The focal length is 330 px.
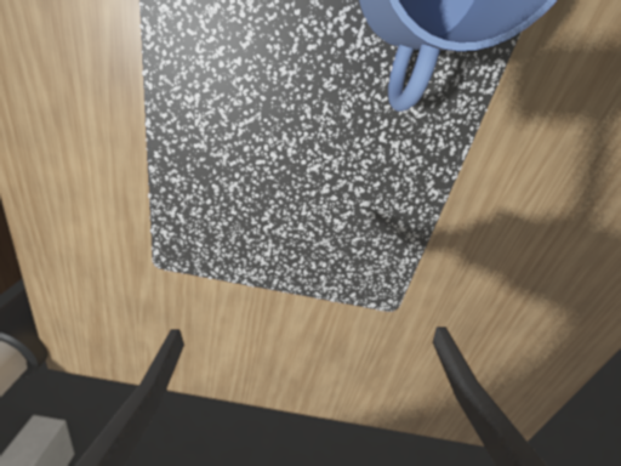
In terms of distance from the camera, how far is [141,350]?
1.426 ft

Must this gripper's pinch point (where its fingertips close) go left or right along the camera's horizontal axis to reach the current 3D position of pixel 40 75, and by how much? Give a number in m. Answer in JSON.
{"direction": "left", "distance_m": 0.223}

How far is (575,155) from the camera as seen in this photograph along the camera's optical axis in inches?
11.22

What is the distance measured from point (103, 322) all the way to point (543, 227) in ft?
1.665

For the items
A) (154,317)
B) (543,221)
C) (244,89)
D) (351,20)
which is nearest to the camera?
(351,20)

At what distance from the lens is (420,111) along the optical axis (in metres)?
0.272

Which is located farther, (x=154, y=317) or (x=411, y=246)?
(x=154, y=317)

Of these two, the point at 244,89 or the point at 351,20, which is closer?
the point at 351,20

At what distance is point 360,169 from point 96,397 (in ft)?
6.729

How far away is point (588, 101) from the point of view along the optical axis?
0.264 meters

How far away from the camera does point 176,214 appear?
13.01 inches

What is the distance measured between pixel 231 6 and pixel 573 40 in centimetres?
25.4

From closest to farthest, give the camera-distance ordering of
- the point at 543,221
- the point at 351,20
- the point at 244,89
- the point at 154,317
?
the point at 351,20
the point at 244,89
the point at 543,221
the point at 154,317

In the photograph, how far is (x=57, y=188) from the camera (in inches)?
12.77

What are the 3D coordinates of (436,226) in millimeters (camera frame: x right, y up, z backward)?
(124, 7, -325)

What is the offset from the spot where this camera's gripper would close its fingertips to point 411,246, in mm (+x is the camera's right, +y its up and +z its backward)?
(104, 26, -208)

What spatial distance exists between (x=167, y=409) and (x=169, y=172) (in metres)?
1.848

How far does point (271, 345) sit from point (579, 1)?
430 mm

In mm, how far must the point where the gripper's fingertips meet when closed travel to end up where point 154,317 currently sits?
341

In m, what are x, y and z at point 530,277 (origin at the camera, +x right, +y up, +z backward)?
(0.233, -0.047, -0.349)

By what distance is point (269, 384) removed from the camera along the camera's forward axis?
45.7cm

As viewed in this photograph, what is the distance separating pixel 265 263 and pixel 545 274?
296mm

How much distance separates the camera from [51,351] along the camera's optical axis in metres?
0.445

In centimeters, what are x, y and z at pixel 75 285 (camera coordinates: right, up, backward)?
(-27.4, -6.2, -38.5)

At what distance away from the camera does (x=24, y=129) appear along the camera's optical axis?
11.68 inches

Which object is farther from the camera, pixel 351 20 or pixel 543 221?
pixel 543 221

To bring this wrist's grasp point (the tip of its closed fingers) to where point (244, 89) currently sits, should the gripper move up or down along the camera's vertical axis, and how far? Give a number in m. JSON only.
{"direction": "up", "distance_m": 0.158}
